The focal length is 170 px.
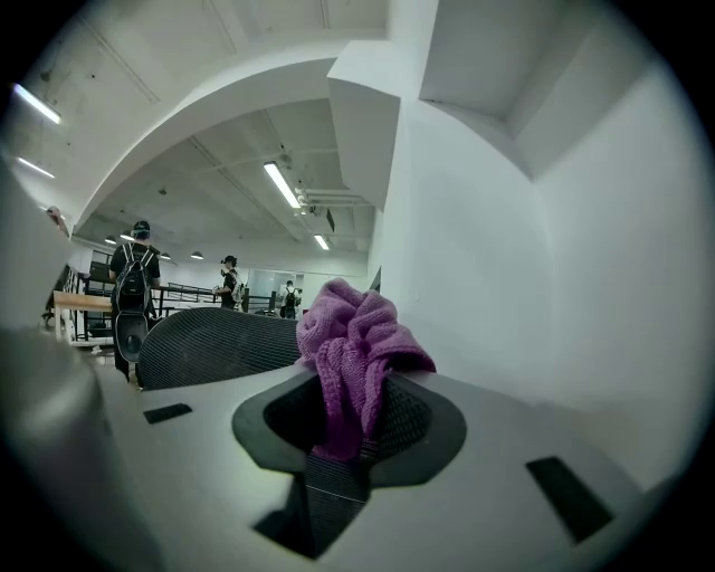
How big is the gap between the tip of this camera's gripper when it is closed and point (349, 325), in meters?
0.025

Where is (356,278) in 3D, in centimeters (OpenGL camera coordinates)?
(7.7, 8.5, -510.1)

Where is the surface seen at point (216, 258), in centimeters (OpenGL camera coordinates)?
(-428.0, 70.9, -436.6)

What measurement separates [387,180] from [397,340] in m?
0.478

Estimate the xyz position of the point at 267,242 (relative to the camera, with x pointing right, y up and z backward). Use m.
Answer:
(-2.606, 1.158, -4.693)

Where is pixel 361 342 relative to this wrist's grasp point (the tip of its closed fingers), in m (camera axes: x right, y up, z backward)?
(0.011, 0.015, 0.005)

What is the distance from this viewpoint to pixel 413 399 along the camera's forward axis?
0.065m

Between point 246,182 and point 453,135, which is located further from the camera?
point 246,182

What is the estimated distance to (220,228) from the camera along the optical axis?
13.927 ft

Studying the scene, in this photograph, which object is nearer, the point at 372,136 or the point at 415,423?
the point at 415,423

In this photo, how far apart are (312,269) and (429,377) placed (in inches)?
195.26

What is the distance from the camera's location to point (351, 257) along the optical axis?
16.736 ft

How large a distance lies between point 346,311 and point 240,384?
0.074 metres

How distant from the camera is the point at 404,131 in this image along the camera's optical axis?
0.822 ft

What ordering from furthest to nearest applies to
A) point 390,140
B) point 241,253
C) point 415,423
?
1. point 241,253
2. point 390,140
3. point 415,423

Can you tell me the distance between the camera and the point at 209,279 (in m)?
4.312

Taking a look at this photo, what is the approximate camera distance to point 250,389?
0.202 ft

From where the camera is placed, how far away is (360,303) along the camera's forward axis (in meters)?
0.119

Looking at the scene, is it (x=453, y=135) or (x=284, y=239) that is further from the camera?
(x=284, y=239)

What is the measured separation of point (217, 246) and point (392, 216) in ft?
19.652

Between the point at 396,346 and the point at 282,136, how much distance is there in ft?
9.444

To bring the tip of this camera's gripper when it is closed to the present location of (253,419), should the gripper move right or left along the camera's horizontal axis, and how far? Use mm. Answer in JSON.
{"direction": "left", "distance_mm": 29}

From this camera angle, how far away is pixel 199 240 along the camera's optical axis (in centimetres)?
422.1

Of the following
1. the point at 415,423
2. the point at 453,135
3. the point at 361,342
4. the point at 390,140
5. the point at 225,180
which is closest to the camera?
the point at 415,423

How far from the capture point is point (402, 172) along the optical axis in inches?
11.42

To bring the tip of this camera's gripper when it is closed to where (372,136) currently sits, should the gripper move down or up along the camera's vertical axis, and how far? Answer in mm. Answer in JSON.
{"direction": "up", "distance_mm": 405}

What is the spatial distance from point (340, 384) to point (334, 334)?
0.031m
